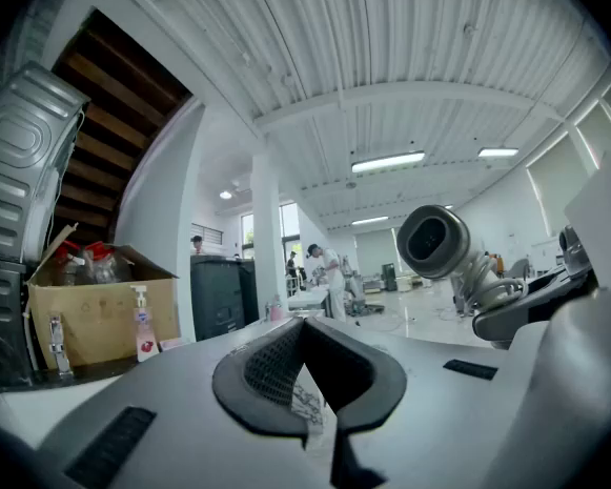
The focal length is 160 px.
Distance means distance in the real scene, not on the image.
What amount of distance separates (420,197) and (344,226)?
240.7 centimetres

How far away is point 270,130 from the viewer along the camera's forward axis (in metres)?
1.58

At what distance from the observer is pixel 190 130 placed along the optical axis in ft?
3.29

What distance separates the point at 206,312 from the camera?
1.00 meters

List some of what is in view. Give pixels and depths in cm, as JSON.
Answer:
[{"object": "hair dryer", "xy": [436, 242], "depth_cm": 13.8}]

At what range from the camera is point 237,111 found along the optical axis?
3.795ft

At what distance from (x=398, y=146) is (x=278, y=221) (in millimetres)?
2288

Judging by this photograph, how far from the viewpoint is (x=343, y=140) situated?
199.3 centimetres

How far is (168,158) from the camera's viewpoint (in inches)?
40.72

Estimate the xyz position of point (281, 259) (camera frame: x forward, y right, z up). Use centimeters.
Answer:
(164.2, -25.1, -15.5)

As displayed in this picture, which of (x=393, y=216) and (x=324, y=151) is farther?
(x=393, y=216)

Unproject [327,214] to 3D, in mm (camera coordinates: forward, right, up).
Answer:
(4644, 658, 903)

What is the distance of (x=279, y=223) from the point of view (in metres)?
1.75

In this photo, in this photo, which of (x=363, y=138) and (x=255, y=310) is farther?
(x=363, y=138)

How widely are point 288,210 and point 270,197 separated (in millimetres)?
2903

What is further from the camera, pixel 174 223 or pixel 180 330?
pixel 174 223

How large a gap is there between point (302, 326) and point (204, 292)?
4.024 feet

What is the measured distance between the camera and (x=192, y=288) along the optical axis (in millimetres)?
1004
